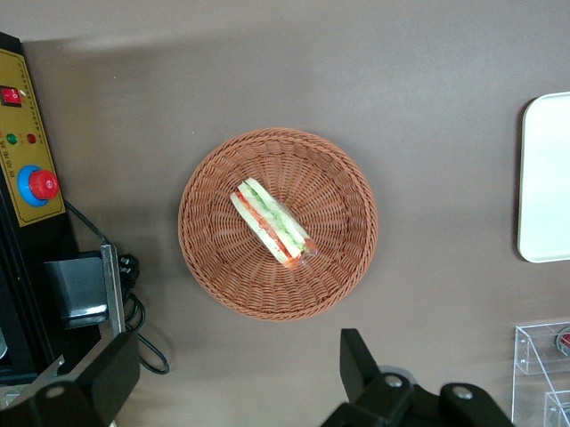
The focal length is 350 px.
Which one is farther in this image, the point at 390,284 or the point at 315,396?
the point at 315,396

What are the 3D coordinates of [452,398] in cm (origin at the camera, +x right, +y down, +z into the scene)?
(4.6, 5.0, 9.6)

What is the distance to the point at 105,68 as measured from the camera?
510mm

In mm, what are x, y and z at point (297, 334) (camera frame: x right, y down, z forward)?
(18, 206, 608)

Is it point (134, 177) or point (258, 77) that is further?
point (134, 177)

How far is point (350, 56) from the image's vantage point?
1.653 feet

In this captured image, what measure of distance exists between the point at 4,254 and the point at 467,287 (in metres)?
0.678

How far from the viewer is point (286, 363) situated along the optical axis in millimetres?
622

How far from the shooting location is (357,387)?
0.387 feet

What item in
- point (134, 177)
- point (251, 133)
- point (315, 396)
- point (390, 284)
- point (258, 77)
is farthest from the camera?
point (315, 396)

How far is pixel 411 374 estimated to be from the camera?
0.625m

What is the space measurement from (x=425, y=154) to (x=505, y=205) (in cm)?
15.9

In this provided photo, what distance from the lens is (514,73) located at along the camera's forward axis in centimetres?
50.7

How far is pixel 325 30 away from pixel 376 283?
403mm

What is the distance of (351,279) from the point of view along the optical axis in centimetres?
52.5

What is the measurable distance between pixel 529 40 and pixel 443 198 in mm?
253

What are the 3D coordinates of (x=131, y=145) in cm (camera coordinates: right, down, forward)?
(-24.3, -11.3, 53.5)

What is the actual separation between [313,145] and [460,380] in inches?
20.02

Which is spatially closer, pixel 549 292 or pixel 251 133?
pixel 251 133

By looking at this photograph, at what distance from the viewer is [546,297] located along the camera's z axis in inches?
23.18

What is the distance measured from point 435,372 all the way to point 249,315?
1.183ft

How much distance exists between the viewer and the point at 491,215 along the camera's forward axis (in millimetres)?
557

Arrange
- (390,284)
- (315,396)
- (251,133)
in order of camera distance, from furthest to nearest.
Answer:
(315,396)
(390,284)
(251,133)
